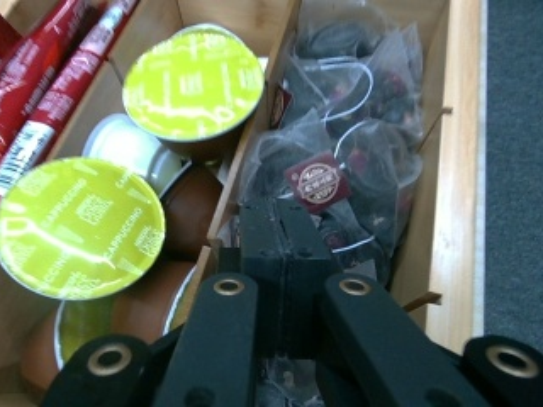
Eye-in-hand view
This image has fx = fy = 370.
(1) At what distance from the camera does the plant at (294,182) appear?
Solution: No plant in this image
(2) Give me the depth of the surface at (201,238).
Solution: 14.6 cm
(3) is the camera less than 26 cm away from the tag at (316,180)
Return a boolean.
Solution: True
